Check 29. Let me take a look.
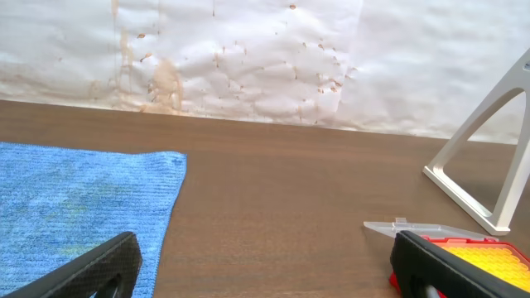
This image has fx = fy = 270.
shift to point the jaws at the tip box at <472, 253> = right by 20.6 centimetres, down by 13.9 centimetres
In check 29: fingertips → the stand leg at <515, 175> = 44.9 centimetres
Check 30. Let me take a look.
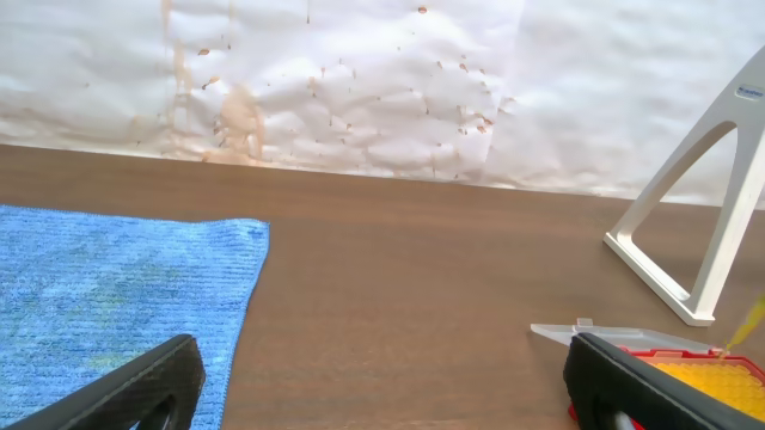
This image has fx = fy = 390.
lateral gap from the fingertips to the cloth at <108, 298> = left by 23.8 centimetres
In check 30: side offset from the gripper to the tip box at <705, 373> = right by 22.2 centimetres
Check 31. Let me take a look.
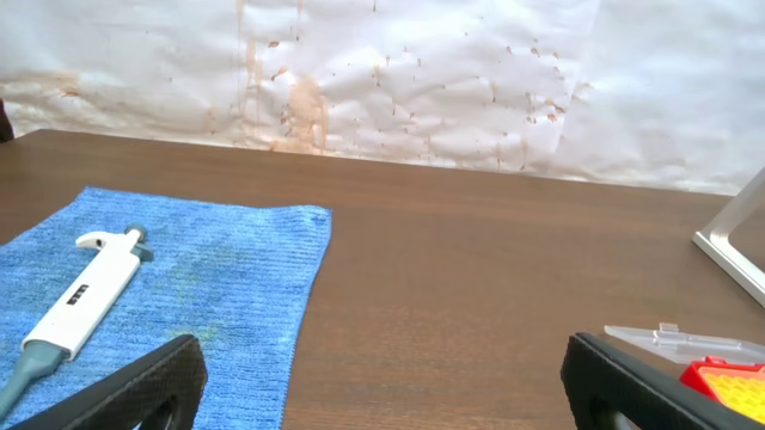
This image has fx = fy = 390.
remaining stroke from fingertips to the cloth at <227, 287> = 19.9 centimetres
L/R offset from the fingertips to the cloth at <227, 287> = left by 14.4 centimetres
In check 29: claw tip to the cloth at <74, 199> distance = 33.5 centimetres
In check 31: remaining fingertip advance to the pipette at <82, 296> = 14.7 centimetres
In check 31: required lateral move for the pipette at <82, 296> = left
